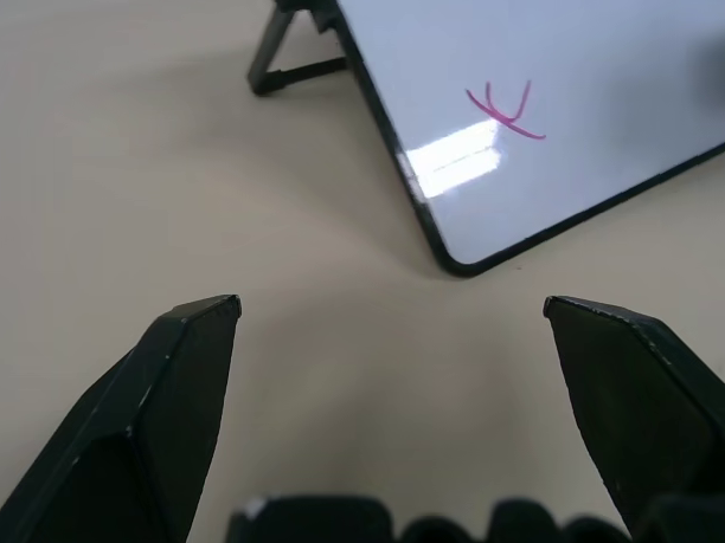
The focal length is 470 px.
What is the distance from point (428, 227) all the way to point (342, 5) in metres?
0.085

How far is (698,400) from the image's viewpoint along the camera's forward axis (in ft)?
0.203

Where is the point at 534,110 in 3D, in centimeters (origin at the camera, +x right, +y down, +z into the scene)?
(6.9, -6.5, 18.7)

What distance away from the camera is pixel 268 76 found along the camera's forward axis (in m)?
0.222

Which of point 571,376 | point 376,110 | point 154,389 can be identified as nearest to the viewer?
point 154,389

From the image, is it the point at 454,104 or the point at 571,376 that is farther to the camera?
the point at 454,104

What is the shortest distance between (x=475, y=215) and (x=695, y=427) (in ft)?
0.389

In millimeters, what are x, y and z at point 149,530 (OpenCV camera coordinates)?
(-30, 36, 64)

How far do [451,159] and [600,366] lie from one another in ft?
0.353

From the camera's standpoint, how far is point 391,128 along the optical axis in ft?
0.547

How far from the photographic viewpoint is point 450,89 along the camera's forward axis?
17.6 cm

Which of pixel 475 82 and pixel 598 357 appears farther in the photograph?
pixel 475 82

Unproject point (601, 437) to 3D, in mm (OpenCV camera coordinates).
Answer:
(42, 29, 81)

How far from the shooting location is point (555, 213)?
18.4cm

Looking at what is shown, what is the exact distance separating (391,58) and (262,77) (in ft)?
0.246

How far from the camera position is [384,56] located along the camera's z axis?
168 mm

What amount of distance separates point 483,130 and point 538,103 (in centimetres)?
3.0

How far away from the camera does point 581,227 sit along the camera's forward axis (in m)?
0.192

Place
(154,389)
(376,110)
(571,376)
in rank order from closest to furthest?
(154,389) < (571,376) < (376,110)

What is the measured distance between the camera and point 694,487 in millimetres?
62

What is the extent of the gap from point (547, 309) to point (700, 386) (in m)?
0.043

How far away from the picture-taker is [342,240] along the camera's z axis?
18.1 cm
